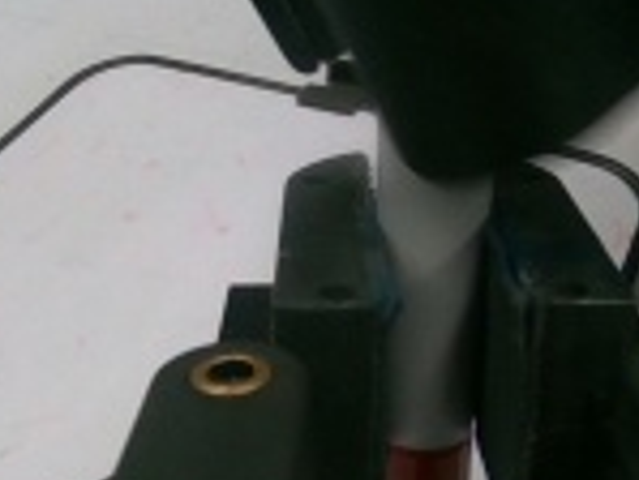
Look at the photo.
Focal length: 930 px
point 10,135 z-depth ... 24.5 centimetres.
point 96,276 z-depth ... 20.4 centimetres.
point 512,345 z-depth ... 7.9 centimetres.
